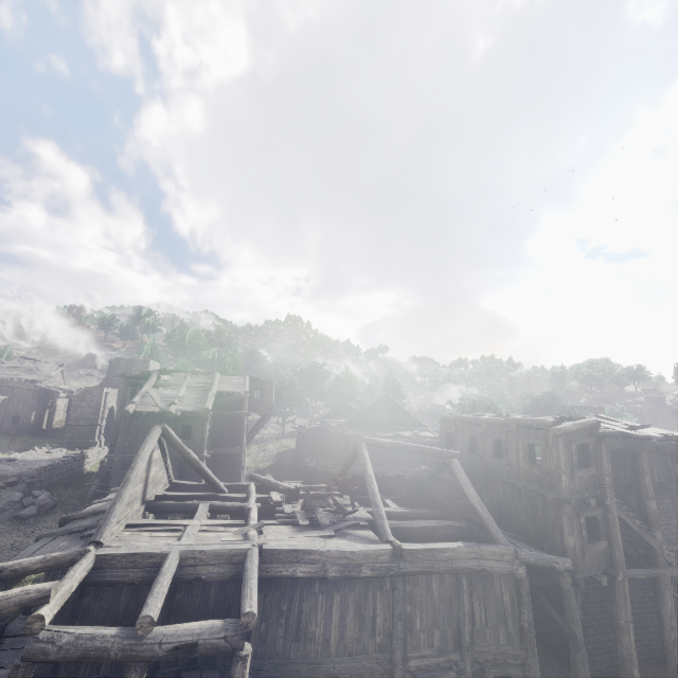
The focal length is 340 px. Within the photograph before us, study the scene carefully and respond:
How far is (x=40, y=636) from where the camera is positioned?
24.0ft

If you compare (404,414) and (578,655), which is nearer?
(578,655)

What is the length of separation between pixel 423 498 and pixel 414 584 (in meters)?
7.65

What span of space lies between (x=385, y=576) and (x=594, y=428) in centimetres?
1115

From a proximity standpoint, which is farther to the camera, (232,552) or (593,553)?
(593,553)

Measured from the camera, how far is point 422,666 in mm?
10750

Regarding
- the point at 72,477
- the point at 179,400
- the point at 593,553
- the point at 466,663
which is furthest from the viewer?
the point at 72,477

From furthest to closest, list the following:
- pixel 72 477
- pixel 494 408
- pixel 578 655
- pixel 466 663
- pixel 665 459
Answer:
1. pixel 494 408
2. pixel 72 477
3. pixel 665 459
4. pixel 578 655
5. pixel 466 663

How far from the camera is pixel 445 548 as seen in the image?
11.8 meters

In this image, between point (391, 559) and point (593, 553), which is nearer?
point (391, 559)

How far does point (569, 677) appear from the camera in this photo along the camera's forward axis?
1432cm

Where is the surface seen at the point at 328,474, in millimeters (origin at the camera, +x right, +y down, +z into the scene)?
(-943, 12657, 31766)

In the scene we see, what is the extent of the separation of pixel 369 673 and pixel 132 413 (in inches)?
761

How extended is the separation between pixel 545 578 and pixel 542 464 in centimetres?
458

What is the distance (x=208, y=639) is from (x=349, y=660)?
502 centimetres

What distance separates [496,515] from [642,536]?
18.3 feet

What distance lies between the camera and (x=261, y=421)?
2889 centimetres

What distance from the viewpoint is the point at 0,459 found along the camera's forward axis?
966 inches

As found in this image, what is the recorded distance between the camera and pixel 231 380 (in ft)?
91.6

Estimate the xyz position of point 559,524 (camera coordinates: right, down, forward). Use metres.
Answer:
(8.95, 7.53, 13.73)

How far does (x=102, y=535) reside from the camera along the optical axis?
33.4 feet

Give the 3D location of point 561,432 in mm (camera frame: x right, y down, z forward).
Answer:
(9425, 3963, 14328)

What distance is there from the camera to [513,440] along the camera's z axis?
16.6 m
